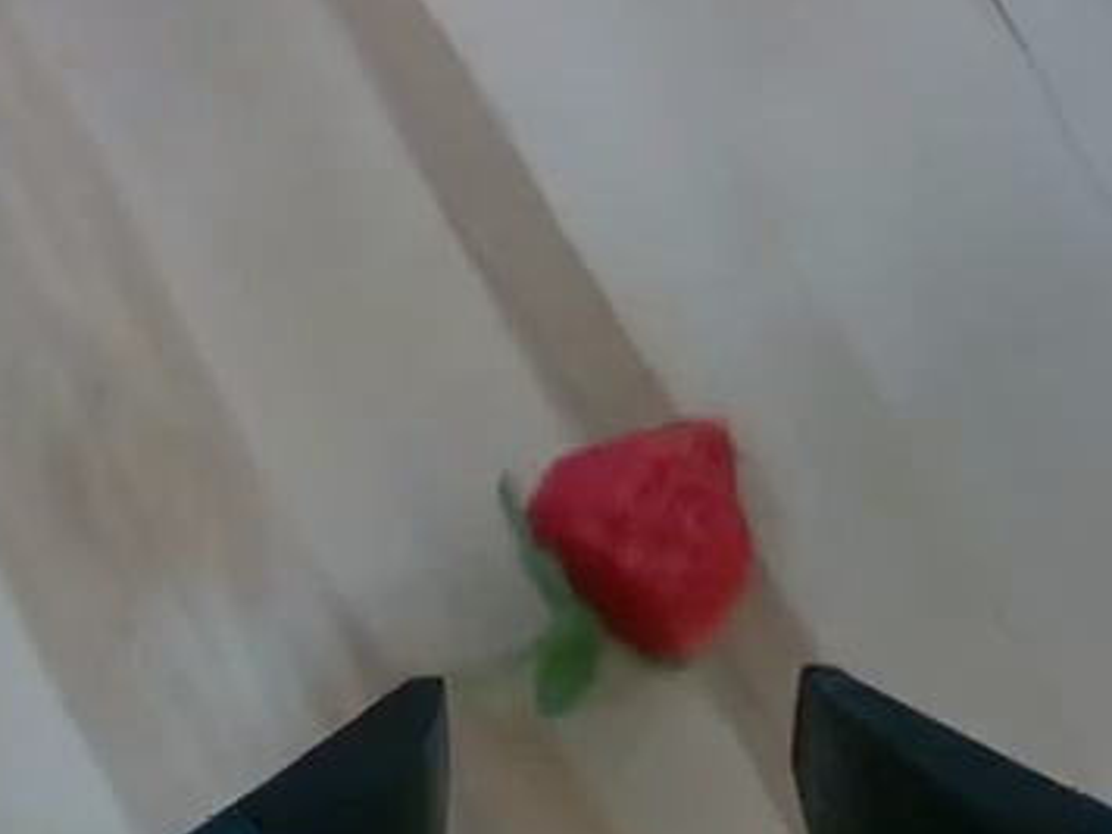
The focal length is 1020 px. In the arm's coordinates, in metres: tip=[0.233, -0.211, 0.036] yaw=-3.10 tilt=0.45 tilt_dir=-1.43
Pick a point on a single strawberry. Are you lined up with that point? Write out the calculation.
Single strawberry: at (645, 538)
Spot straight below the gripper: (604, 693)
Error right in the picture ≈ 0.005 m
Error up in the picture ≈ 0.022 m
Picture right, in the arm's axes = (cos(yaw), sin(yaw)) = (cos(-3.10), sin(-3.10)) = (-0.999, -0.042)
Picture up, in the arm's axes = (-sin(yaw), cos(yaw)) = (0.042, -0.999)
Move = error right * picture right + error up * picture up = 0.005 * (-0.999, -0.042) + 0.022 * (0.042, -0.999) = (-0.004, -0.022) m
Target = tip + move = (0.233, -0.211) + (-0.004, -0.022) = (0.229, -0.233) m
Distance to move = sqrt((-0.004)^2 + (-0.022)^2) = 0.022 m
Lined up (within 0.02 m)? 0.022 >= 0.02, so no
